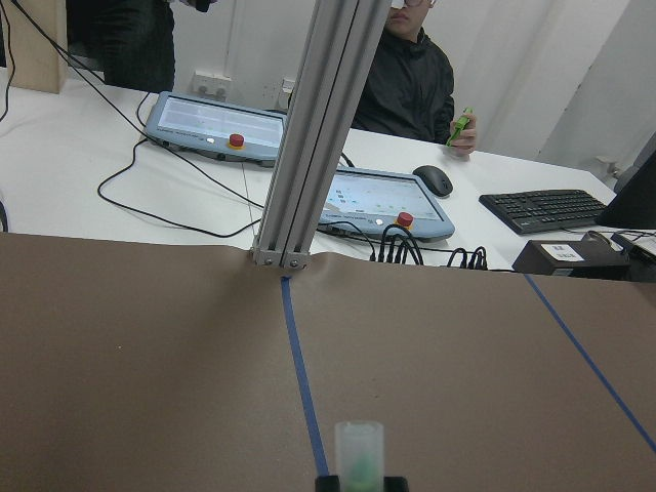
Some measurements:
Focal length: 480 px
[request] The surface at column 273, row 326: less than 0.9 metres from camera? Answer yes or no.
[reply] yes
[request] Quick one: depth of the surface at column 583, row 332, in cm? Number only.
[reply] 66.7
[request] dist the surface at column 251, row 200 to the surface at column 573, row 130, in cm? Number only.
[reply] 186.1
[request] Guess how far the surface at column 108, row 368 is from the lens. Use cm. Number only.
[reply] 42.2
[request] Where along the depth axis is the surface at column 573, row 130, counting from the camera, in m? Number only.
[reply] 2.175
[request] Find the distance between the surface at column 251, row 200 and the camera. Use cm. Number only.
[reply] 88.7
